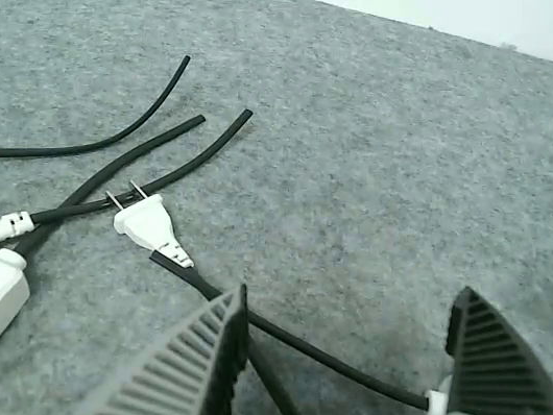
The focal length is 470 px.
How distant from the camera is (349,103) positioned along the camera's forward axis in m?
0.27

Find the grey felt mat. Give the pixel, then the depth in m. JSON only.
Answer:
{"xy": [404, 154], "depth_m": 0.252}

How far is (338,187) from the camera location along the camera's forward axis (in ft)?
0.75

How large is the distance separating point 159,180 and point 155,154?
0.70 inches

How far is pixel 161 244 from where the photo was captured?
0.19 m

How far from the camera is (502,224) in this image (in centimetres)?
23.5

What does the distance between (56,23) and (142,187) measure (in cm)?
12.1

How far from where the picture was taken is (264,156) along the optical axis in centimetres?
23.3

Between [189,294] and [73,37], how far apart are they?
0.528 feet

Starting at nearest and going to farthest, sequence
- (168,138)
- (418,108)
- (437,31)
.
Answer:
1. (168,138)
2. (418,108)
3. (437,31)

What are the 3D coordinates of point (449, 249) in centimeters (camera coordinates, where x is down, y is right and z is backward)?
(2.0, 8.2, -21.9)

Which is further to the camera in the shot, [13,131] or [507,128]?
[507,128]

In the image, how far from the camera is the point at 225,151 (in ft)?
0.75

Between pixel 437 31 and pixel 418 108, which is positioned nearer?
pixel 418 108

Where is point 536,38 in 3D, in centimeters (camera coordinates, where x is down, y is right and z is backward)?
(-12.8, 19.7, -35.3)

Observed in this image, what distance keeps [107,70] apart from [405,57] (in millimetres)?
184

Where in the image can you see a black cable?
[319, 355]

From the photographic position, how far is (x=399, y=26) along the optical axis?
1.096 feet

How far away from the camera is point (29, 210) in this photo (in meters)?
0.19
